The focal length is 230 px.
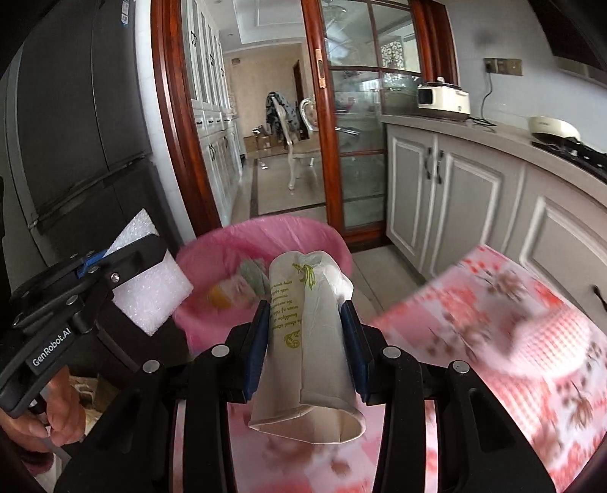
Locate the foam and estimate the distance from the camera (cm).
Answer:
[152, 292], 13.2 cm

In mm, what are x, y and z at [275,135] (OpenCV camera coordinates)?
(-340, -1277, 2379)

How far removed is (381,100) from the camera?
106.8 cm

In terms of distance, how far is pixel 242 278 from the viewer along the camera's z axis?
0.366 meters

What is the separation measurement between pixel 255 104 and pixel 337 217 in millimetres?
4693

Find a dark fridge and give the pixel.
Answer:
(76, 133)

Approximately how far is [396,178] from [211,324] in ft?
3.577

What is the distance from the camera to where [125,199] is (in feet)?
2.107

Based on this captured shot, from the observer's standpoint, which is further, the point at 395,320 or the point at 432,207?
the point at 432,207

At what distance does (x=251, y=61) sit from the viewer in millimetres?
3902

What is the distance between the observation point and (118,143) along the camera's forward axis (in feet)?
1.878

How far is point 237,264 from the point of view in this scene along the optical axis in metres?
0.396

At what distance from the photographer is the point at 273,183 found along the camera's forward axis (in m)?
2.836

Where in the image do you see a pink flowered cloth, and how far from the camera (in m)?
(493, 303), 0.250 m

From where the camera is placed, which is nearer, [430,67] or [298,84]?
[430,67]

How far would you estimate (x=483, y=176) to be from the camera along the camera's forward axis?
1.693ft

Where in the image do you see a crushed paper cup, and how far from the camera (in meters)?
(307,322), 0.088 meters

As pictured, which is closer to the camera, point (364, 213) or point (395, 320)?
point (395, 320)

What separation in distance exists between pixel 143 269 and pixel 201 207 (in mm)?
1133

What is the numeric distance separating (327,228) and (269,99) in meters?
2.370

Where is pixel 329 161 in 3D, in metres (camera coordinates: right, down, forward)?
(0.125, -0.465, 1.163)
